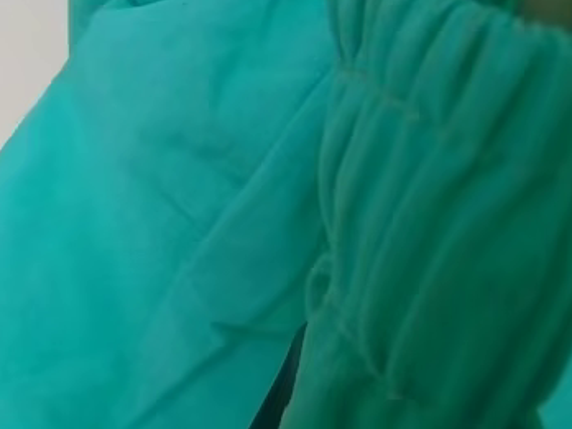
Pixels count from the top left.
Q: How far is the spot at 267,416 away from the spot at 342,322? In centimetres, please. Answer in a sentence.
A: A straight line from the spot at 267,416 to the spot at 342,322 would be 1.2 cm long.
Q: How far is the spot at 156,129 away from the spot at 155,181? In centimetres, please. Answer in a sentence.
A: A straight line from the spot at 156,129 to the spot at 155,181 would be 1.1 cm long.
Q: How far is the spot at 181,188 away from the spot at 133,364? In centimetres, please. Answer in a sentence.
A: A straight line from the spot at 181,188 to the spot at 133,364 would be 3.5 cm long.
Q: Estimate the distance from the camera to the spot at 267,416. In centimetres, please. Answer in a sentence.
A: The depth of the spot at 267,416 is 6.1 cm.
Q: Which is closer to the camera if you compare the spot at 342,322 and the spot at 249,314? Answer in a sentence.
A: Comparing the spot at 342,322 with the spot at 249,314, the nearer to the camera is the spot at 342,322.
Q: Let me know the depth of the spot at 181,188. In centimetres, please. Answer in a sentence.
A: Relative to the camera, the spot at 181,188 sits at a depth of 12.8 cm.
